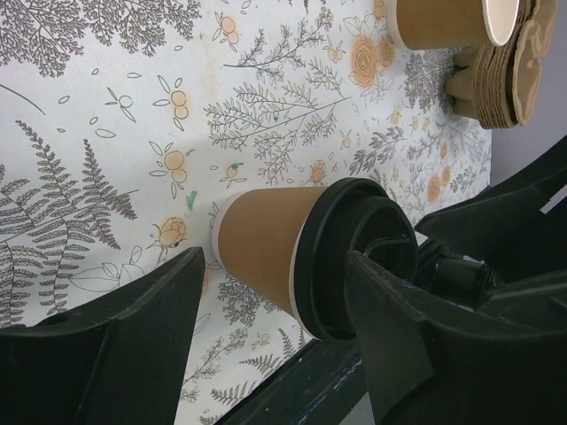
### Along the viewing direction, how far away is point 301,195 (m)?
0.188

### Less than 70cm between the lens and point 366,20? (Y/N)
Y.

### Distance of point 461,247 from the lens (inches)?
9.2

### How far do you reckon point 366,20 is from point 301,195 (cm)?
22.3

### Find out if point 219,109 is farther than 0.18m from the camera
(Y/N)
Y.

